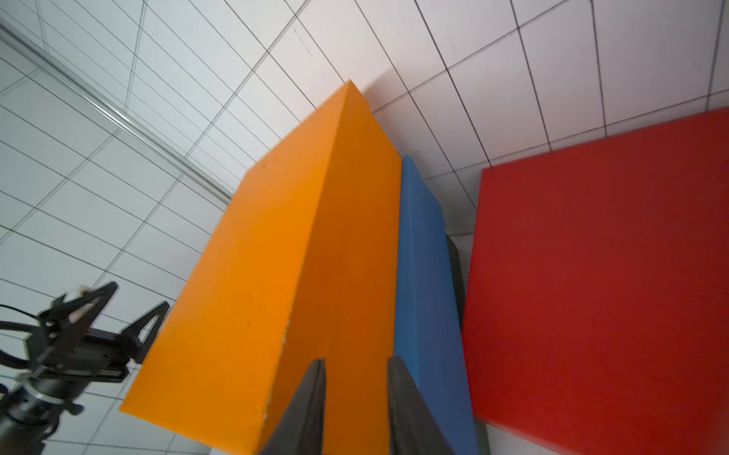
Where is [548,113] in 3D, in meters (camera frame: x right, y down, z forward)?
(0.245, -0.135, 0.326)

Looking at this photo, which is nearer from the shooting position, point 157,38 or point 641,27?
point 641,27

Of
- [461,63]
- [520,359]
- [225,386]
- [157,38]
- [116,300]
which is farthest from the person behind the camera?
[116,300]

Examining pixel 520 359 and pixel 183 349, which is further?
pixel 520 359

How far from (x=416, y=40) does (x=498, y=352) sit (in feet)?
1.171

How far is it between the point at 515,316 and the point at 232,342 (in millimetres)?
296

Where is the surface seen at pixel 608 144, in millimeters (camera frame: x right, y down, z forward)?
(327, -100, 331)

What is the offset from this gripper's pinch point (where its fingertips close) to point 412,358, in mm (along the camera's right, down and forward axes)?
(47, 54, 122)

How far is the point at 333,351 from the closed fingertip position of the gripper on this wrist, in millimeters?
82

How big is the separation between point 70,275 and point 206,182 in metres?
0.362

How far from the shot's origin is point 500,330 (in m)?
0.296

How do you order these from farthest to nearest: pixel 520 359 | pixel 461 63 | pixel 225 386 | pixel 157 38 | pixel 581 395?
1. pixel 157 38
2. pixel 461 63
3. pixel 520 359
4. pixel 581 395
5. pixel 225 386

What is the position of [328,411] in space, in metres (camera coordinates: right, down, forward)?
(-0.017, 0.103, 0.153)

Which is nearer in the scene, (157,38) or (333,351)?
(333,351)

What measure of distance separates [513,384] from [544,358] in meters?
0.040

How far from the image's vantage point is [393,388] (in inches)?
3.12

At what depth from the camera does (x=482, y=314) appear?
0.320 meters

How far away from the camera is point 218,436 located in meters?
0.137

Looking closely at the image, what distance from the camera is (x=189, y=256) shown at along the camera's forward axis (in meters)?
0.750

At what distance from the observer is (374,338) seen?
0.688 feet

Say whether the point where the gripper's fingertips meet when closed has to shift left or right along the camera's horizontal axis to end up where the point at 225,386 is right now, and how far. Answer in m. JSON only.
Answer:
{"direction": "left", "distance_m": 0.081}

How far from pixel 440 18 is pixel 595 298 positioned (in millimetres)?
325

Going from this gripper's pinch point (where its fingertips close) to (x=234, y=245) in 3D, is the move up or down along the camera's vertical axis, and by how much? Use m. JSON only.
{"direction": "up", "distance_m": 0.032}

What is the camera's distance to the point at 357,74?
14.73 inches

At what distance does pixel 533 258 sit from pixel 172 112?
766 millimetres

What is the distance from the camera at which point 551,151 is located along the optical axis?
0.370 m

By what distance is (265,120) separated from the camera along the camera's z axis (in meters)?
0.520
